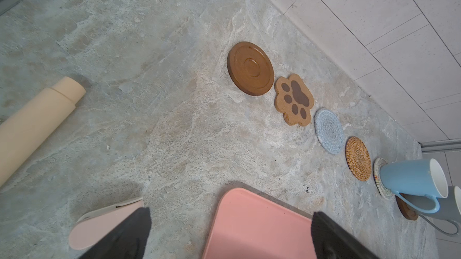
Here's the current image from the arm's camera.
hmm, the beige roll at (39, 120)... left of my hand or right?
Left, as far as I can tell.
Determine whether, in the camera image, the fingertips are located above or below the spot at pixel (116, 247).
The fingertips appear above the spot at pixel (116, 247) in the camera image.
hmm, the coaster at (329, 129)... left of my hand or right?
Right, as far as I can tell.
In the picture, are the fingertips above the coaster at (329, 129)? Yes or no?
No.
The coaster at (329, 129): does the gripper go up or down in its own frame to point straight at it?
It's down.
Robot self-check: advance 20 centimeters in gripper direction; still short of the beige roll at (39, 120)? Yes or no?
no
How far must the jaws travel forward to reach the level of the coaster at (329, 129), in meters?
Approx. 0.306 meters.
